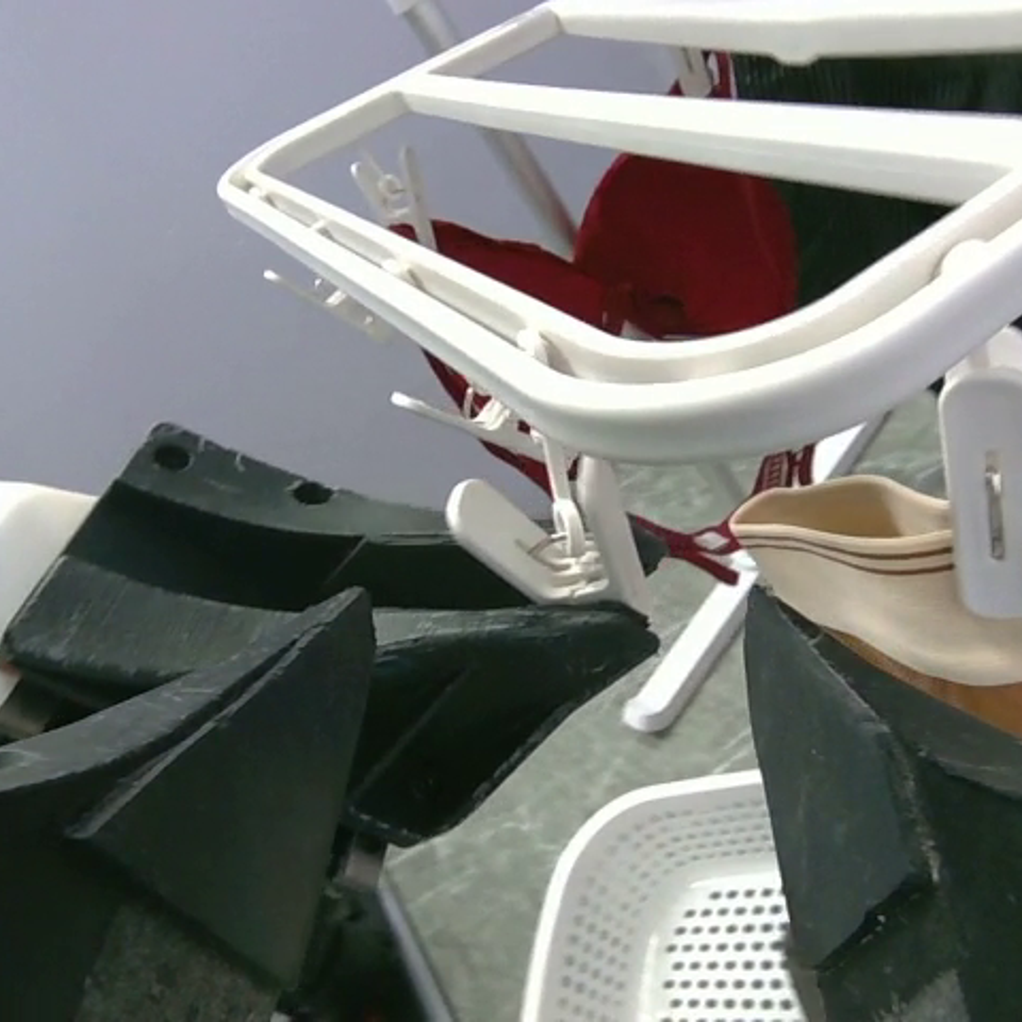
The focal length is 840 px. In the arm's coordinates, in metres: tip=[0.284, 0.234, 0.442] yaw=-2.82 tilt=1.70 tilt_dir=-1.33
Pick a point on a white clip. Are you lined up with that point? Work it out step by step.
White clip: at (986, 405)
Spot straight below the gripper: (611, 670)
Error right in the picture: about 0.079 m
Error up in the picture: about 0.014 m
Picture right, in the arm's axes = (cos(yaw), sin(yaw)) = (cos(-2.82), sin(-2.82)) = (-0.949, -0.316)
Picture up, in the arm's axes = (-sin(yaw), cos(yaw)) = (0.316, -0.949)
Move = error right * picture right + error up * picture up = 0.079 * (-0.949, -0.316) + 0.014 * (0.316, -0.949) = (-0.071, -0.038) m
Goal = tip + move = (0.284, 0.234) + (-0.071, -0.038) = (0.213, 0.196) m
Length of the move = sqrt((-0.071)^2 + (-0.038)^2) = 0.081 m
Lined up (within 0.02 m)? 0.081 >= 0.02, so no
